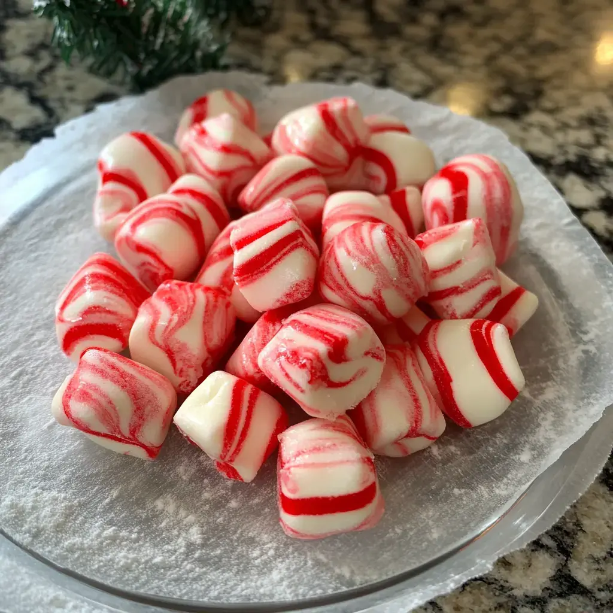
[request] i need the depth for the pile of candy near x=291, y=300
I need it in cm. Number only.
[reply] 20.7
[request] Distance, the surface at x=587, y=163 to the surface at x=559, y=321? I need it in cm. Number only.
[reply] 7.0
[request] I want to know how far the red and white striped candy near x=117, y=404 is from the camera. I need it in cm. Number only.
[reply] 20.0
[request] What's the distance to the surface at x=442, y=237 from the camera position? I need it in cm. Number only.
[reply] 21.6
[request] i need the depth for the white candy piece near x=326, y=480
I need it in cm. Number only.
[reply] 18.8
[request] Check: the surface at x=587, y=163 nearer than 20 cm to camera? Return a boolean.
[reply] false
